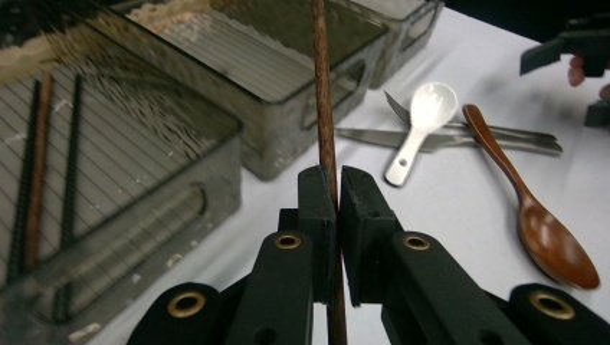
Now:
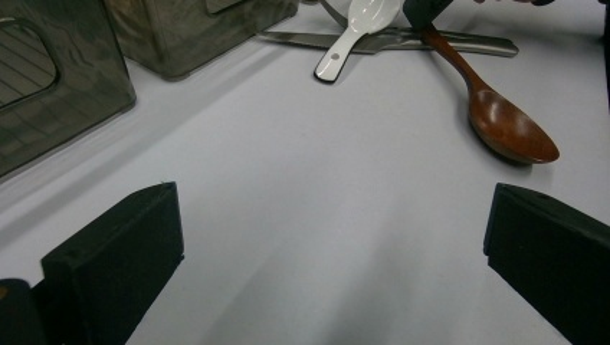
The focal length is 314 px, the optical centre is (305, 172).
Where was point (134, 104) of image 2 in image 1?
[239, 205]
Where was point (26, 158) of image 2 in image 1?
[168, 264]
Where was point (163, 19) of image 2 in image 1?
[273, 144]
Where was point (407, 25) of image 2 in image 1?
[462, 119]
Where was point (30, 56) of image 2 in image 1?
[192, 201]
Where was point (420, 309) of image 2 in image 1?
out of view
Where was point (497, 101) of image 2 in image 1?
[546, 224]
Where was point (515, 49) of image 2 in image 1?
[560, 150]
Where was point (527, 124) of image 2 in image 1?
[574, 251]
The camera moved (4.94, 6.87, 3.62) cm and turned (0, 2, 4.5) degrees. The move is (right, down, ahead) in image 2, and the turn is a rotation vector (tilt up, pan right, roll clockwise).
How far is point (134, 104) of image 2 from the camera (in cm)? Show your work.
Same point in image 1: (239, 205)
Lens distortion: small
Without the rotation = (239, 205) rotated by (0, -2, -4.5) degrees = (230, 211)
Parallax in y = 211 − 104 = 107 px
Pixels from centre = 211 − 172 = 39 px
Depth = (focal length × move down − pixels from centre × move ahead) ÷ parallax = (314 × 6.87 − 39 × 3.62) ÷ 107 = (2157.18 − 141.18) ÷ 107 = 2016 ÷ 107 = 18.8 cm
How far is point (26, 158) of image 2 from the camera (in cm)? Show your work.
Same point in image 1: (168, 264)
Lens distortion: small
Without the rotation = (168, 264) rotated by (0, -2, -4.5) degrees = (163, 277)
Parallax in x = 163 − 26 = 137 px
Pixels from centre = 163 − 305 = -142 px
Depth = (focal length × move right − pixels from centre × move ahead) ÷ parallax = (314 × 4.94 − (-142) × 3.62) ÷ 137 = (1551.16 − (-514.04)) ÷ 137 = 2065.2 ÷ 137 = 15.1 cm
